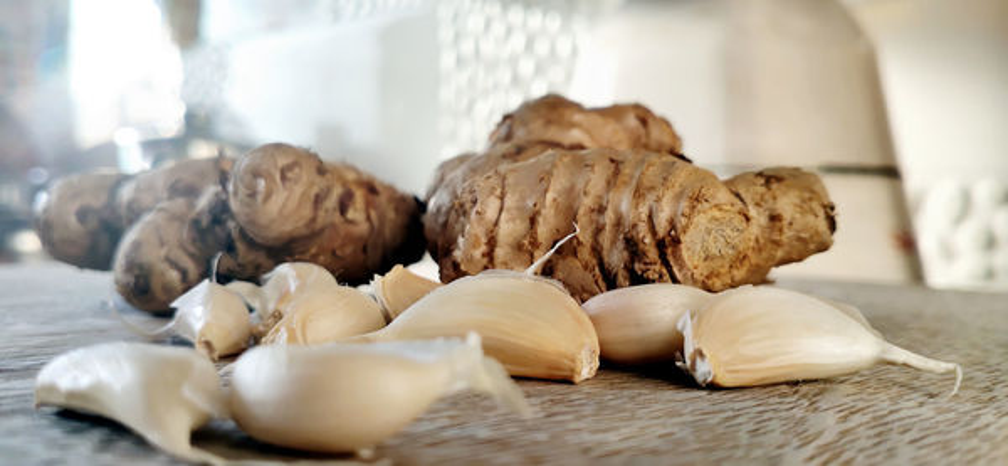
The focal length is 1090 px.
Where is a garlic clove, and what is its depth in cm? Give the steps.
Pixel: (355, 391)
Edges: (231, 404), (506, 374)
Span in pixels = √((506 - 231)² + (404 - 374)²) = 277 px
Real span ≈ 3.2 cm
Depth = focal length · real span / span in pixels = 1090 · 3.2 / 277 = 12.6 cm
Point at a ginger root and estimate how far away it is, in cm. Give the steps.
Pixel: (619, 216)
Edges: (430, 202), (834, 226)
Span in pixels = √((834 - 430)² + (226 - 202)²) = 405 px
Real span ≈ 8.3 cm
Depth = focal length · real span / span in pixels = 1090 · 8.3 / 405 = 22.3 cm
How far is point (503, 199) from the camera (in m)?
0.23
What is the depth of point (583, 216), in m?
0.22
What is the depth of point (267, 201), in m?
0.24
